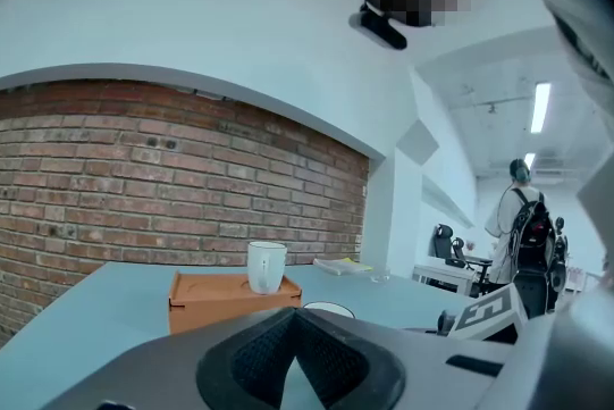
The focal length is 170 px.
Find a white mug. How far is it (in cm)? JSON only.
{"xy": [266, 268], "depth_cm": 28.8}
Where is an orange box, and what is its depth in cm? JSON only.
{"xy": [221, 304], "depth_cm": 25.6}
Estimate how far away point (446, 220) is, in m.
1.980
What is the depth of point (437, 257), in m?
1.624
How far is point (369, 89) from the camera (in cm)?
78.5
